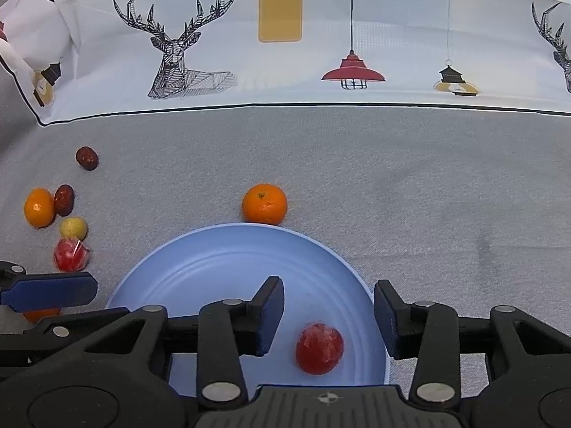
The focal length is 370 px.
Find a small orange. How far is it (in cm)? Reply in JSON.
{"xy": [264, 205], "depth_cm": 29.2}
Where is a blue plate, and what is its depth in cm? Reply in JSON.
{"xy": [217, 262], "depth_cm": 27.1}
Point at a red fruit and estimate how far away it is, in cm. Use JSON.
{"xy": [320, 343], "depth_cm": 21.7}
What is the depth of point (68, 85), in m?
0.447
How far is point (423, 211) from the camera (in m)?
0.315
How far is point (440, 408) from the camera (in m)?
0.054
